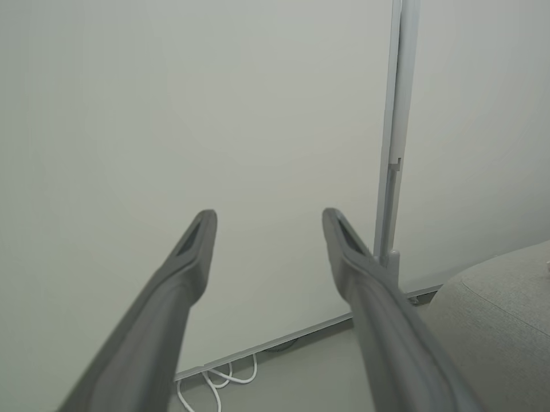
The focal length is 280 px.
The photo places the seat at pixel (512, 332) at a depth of 15.4 inches.
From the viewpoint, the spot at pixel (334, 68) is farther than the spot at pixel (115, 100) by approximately 5.1 inches.
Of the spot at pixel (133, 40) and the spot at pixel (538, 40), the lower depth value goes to the spot at pixel (133, 40).
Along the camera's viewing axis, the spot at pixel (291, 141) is 23.0 inches out.
